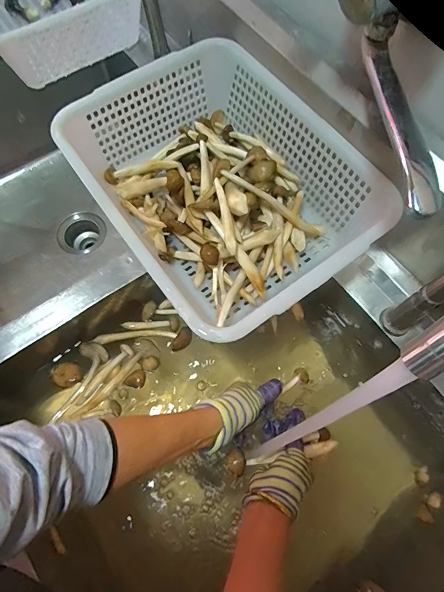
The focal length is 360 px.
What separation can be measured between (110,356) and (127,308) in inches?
3.18

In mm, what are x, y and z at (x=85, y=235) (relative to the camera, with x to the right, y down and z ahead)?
(-340, -151, 887)

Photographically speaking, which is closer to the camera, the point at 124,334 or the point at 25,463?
the point at 25,463

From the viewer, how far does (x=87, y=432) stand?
0.330 m

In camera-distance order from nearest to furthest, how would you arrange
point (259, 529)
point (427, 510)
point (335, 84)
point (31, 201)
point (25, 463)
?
point (25, 463) → point (259, 529) → point (335, 84) → point (427, 510) → point (31, 201)

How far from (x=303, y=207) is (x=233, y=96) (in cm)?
20.2

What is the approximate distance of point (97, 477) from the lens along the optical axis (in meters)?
0.325

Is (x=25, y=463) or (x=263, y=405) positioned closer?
(x=25, y=463)

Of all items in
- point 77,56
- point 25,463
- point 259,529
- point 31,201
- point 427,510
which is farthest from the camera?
point 31,201

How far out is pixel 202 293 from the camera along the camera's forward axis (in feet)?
1.636

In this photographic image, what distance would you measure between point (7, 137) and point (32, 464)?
0.807 meters

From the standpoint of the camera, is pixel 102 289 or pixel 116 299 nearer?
pixel 102 289

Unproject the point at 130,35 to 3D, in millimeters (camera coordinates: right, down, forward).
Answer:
(-166, -475, 649)

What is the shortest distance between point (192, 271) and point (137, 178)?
170 mm

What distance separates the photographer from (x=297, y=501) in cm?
41.5

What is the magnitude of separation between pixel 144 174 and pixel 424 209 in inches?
15.54

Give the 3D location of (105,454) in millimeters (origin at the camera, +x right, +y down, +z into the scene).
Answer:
(-109, 148, 333)

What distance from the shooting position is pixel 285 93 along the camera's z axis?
1.589 feet

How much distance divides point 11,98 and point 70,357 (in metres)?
0.583

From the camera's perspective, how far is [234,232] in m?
0.469

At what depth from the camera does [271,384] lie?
0.510 metres

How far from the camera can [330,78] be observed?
438 millimetres

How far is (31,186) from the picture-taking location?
35.15 inches
